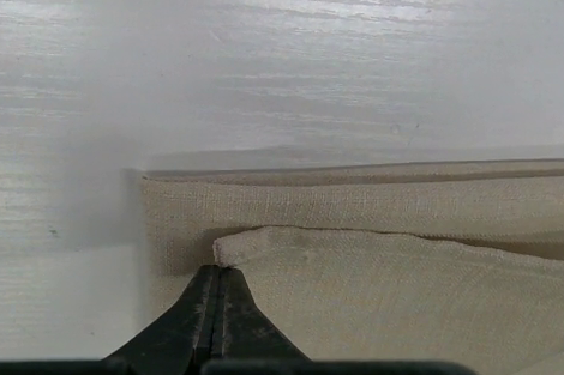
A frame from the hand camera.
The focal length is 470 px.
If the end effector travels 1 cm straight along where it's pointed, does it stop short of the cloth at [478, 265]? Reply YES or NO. YES
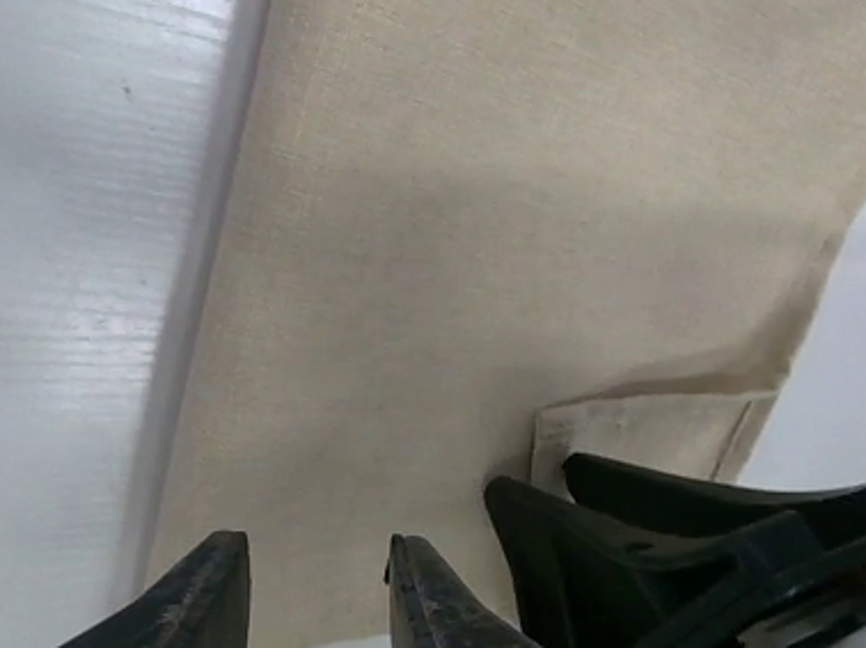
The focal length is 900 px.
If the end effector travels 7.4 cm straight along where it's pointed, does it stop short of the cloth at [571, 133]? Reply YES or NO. YES
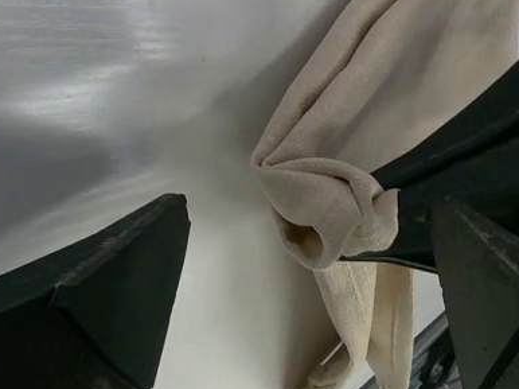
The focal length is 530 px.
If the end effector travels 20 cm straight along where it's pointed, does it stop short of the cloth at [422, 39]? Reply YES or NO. NO
